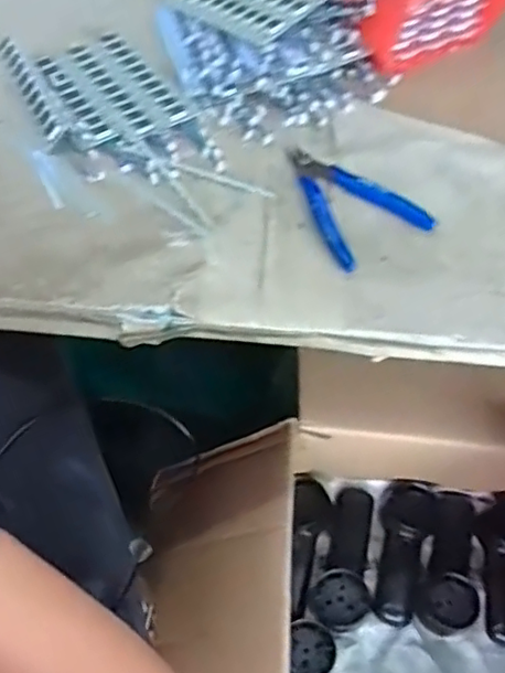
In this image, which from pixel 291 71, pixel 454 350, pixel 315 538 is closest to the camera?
pixel 454 350

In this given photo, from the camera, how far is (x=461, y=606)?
67.7 cm

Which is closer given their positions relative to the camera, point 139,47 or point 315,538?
point 139,47

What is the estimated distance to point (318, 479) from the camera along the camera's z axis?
734 mm

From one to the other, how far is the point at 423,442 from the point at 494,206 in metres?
0.250

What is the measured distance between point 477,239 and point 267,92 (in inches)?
8.03

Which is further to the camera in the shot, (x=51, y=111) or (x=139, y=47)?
(x=139, y=47)

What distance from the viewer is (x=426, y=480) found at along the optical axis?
0.743 metres

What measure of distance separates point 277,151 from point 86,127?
15.0 cm

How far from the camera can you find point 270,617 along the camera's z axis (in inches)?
21.20

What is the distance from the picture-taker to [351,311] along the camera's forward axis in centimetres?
46.9

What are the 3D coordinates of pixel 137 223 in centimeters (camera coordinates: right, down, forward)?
(-8.5, -8.2, 49.5)

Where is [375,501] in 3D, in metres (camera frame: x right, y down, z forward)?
(0.134, 0.182, 0.733)

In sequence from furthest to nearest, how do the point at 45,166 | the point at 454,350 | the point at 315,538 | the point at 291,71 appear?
the point at 315,538 > the point at 291,71 > the point at 45,166 > the point at 454,350

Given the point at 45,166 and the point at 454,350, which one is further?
the point at 45,166

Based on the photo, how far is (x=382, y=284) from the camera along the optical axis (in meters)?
0.483

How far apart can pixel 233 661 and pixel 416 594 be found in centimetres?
24.3

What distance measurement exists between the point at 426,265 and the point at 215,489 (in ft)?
1.024

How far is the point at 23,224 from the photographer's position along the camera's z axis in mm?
484

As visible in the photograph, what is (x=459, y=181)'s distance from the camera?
1.769ft

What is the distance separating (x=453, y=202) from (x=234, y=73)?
0.664ft

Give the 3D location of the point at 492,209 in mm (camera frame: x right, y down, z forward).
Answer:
(177, -93, 530)

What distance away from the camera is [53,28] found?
60.4 cm
